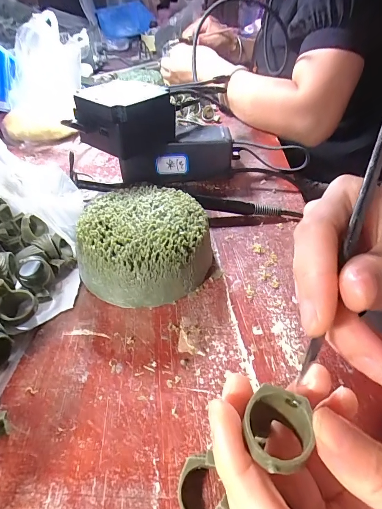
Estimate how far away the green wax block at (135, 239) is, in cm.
25.5
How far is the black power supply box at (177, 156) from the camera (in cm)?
36.9
